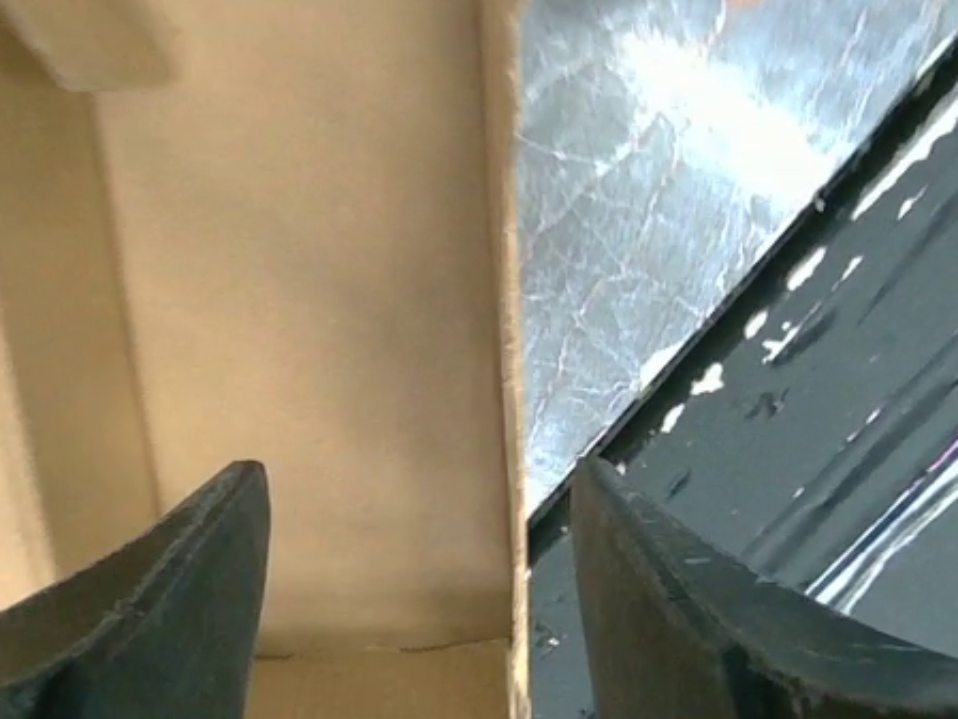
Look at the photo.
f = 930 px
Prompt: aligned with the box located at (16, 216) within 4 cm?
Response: No

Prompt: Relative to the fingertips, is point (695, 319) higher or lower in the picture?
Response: Higher

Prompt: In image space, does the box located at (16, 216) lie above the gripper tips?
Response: Yes

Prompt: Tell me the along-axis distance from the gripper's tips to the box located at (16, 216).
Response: Approx. 5.2 cm

